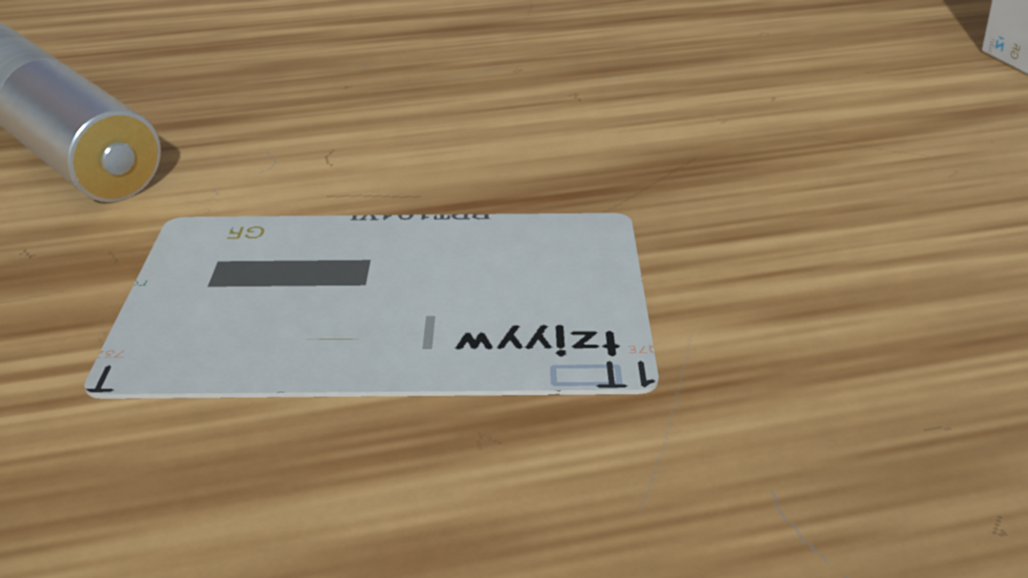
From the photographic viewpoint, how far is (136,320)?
0.193m

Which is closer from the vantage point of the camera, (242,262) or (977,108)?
(242,262)

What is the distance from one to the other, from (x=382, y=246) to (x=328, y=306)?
2.1 cm

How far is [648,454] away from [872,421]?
0.109ft

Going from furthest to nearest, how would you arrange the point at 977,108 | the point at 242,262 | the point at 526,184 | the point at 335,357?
the point at 977,108 > the point at 526,184 > the point at 242,262 > the point at 335,357

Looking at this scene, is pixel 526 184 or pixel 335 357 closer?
pixel 335 357

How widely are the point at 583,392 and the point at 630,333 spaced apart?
0.66 inches

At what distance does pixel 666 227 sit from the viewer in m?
0.219

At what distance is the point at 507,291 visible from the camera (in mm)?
199

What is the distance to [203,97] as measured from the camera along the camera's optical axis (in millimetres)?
271

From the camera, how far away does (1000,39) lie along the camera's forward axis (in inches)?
11.12

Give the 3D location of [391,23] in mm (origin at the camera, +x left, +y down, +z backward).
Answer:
(32, -69, -311)

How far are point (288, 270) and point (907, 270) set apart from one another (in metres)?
0.106

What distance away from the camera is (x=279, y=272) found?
0.205 m

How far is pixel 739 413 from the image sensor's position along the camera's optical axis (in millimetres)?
173

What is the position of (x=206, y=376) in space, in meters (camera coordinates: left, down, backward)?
(0.046, 0.013, -0.180)

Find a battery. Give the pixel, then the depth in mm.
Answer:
[74, 123], 220 mm

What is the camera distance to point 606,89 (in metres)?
0.273
